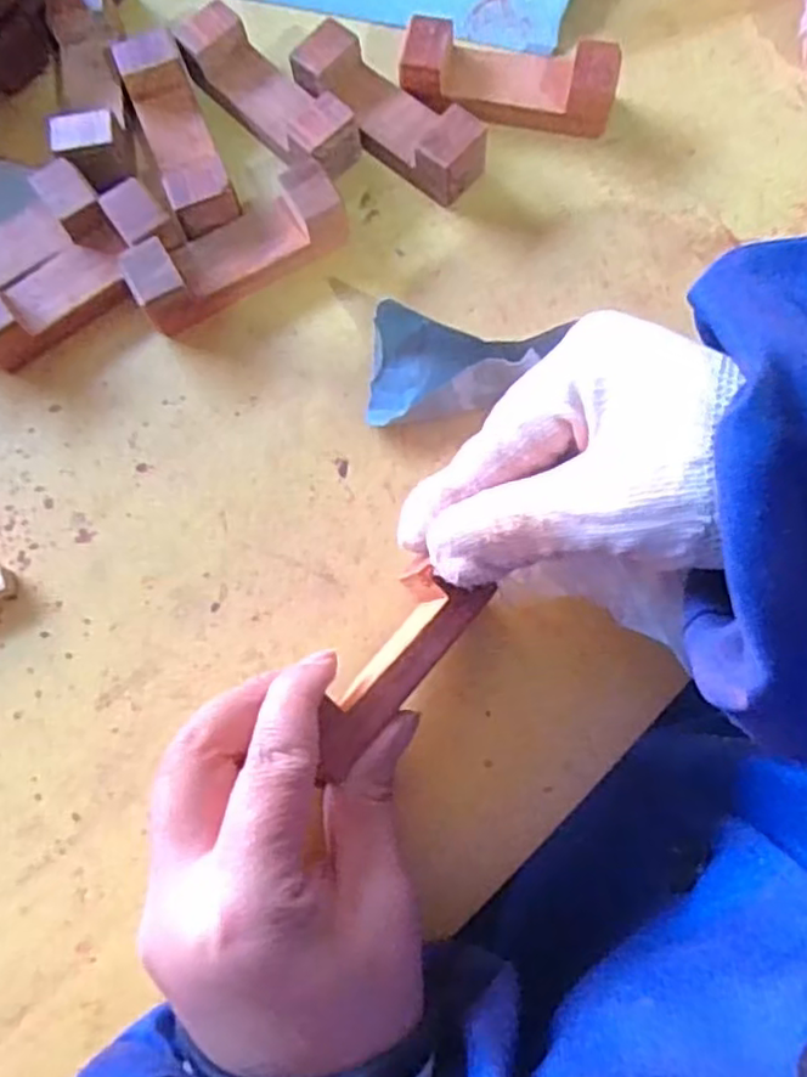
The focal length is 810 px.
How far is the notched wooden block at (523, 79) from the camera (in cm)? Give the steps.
Opposite edges: (398, 63), (616, 92)
True size ≈ 8.0 cm
Size in the image = sqrt((616 - 398)^2 + (92 - 63)^2) = 220 px
Distance = focal length * true size / size in the image = 810 * 8.0 / 220 = 29.5 cm
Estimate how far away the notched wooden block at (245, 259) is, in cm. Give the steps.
Opposite edges: (134, 300), (339, 196)
True size ≈ 8.1 cm
Size in the image = sqrt((339 - 134)^2 + (300 - 196)^2) = 230 px
Distance = focal length * true size / size in the image = 810 * 8.1 / 230 = 28.5 cm
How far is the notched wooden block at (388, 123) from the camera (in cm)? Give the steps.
Opposite edges: (299, 44), (480, 176)
True size ≈ 8.2 cm
Size in the image = sqrt((480 - 299)^2 + (176 - 44)^2) = 224 px
Distance = focal length * true size / size in the image = 810 * 8.2 / 224 = 29.7 cm
